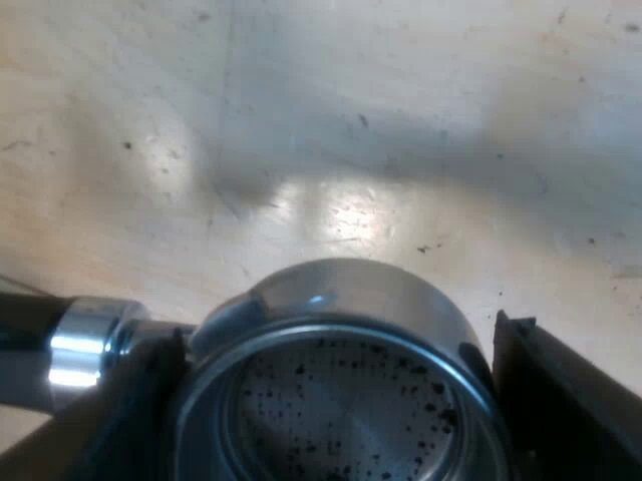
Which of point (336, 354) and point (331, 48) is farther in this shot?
point (331, 48)

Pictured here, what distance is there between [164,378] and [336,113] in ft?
0.536

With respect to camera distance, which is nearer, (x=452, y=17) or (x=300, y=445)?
(x=300, y=445)

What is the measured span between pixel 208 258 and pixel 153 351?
179 mm

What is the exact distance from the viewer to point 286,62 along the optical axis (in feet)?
0.800

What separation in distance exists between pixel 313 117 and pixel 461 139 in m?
0.059

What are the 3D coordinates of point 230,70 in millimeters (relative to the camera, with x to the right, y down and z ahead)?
(-41, -74, 252)

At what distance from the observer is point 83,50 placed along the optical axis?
0.884 ft

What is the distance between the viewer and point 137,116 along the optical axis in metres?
0.269

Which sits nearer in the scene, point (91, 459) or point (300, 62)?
point (91, 459)

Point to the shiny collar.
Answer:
(85, 341)

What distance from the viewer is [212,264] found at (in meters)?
0.276

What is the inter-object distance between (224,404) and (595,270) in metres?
0.161

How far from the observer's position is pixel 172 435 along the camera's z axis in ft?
0.342

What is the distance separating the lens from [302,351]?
12.1 cm

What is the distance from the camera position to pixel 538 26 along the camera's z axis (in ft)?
0.703

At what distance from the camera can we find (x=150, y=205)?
0.279 meters

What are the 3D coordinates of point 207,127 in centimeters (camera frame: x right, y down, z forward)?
(-5.2, -5.3, 26.1)
